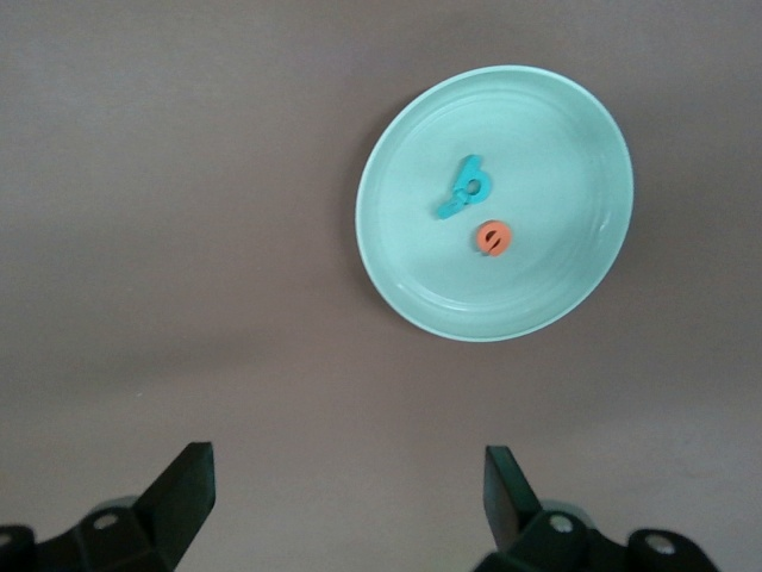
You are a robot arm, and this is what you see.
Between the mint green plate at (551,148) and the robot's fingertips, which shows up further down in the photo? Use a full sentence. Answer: The robot's fingertips are further down in the photo.
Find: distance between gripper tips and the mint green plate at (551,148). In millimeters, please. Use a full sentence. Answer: Right now, the mint green plate at (551,148) is 265 millimeters from the gripper tips.
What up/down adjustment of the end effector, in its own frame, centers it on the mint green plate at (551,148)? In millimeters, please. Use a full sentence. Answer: The gripper's vertical error to the mint green plate at (551,148), expressed in its own frame, is 140 millimeters up.
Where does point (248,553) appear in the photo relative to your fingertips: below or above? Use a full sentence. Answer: Point (248,553) appears below the fingertips in the photo.
